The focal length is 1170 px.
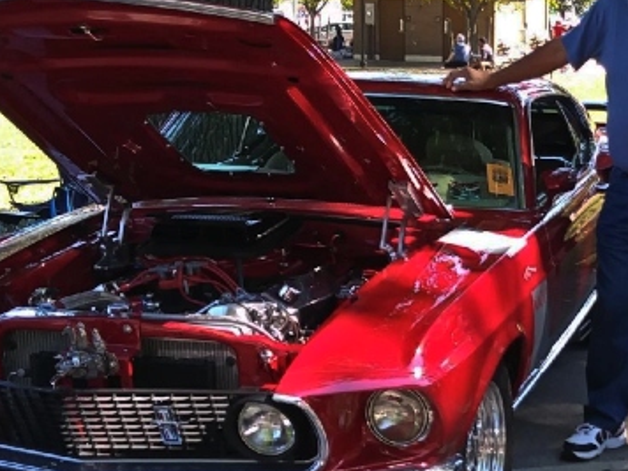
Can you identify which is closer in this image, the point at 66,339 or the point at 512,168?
the point at 66,339

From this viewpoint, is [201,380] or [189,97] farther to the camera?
[189,97]

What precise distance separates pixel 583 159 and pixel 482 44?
2686 cm

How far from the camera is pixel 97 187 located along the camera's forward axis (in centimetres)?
465

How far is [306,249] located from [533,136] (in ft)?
4.22

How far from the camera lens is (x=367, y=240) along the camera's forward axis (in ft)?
14.6

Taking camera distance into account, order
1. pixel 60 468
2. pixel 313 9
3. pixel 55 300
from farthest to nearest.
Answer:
pixel 313 9 → pixel 55 300 → pixel 60 468

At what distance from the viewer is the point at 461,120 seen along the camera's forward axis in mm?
4871

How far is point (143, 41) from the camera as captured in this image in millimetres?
3720

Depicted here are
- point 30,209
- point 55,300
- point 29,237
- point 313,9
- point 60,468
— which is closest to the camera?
point 60,468

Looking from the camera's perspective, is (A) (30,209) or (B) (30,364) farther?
(A) (30,209)

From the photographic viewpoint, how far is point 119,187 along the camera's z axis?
4735 millimetres

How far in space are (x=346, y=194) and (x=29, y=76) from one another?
1.19 metres

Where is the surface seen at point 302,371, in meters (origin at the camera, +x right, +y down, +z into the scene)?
(-0.03, 0.36, 3.14)

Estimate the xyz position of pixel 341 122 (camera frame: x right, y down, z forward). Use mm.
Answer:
(91, -370, 3839)

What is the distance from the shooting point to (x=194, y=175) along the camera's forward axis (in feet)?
15.6

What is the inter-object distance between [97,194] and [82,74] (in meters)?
0.73

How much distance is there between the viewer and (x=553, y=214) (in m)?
4.62

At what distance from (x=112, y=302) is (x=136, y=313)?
26 cm

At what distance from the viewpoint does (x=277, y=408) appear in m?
3.10

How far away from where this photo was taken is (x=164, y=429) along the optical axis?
128 inches

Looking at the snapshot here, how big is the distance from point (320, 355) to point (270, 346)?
143mm

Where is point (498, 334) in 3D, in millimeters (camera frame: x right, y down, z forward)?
(581, 312, 3645)
